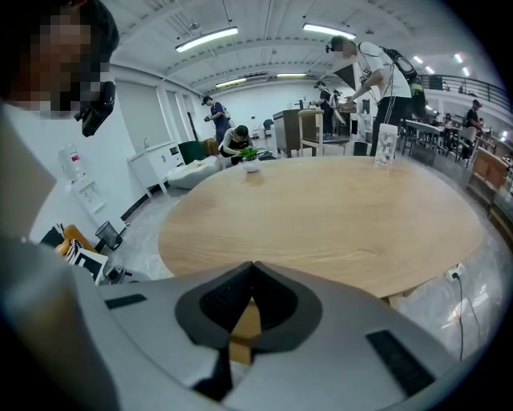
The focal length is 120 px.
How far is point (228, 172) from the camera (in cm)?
47.1
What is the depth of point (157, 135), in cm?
234.5
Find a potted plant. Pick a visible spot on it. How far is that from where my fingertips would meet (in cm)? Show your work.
Where the fingertips would meet: at (247, 259), depth ≈ 10.7 cm
Potted plant: at (250, 160), depth ≈ 39.0 cm
Ahead = object depth - fingertip depth = 39.0 - 10.7 = 28.3 cm
Right of the fingertips ≈ -0.7 cm
Down from the fingertips ≈ -19.0 cm
Distance = sqrt(ahead^2 + right^2 + down^2) = sqrt(28.3^2 + (-0.7)^2 + (-19.0)^2) = 34.1 cm
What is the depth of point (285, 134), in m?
1.542
